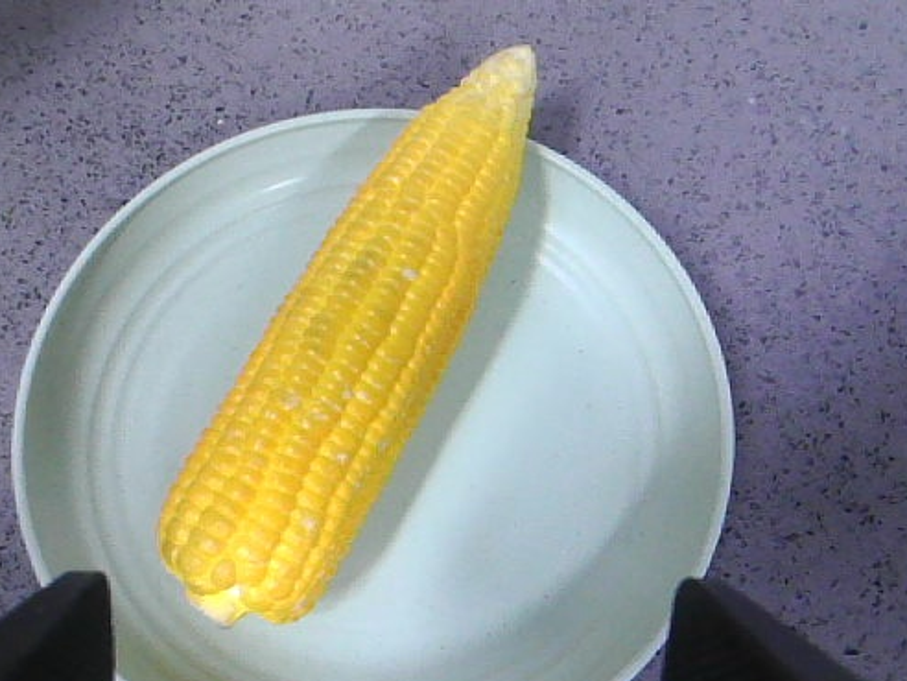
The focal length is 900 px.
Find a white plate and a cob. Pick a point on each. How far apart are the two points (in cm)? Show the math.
White plate: at (496, 600), depth ≈ 25.2 cm
Cob: at (275, 489), depth ≈ 21.6 cm
Offset across the image ≈ 6.6 cm
Depth offset = 25.2 - 21.6 = 3.6 cm
Total distance = √(offset across the image² + depth offset²) = √(6.6² + 3.6²) = 7.5 cm
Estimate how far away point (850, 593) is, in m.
0.256
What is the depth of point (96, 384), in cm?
27.0
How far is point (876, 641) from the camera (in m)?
0.252
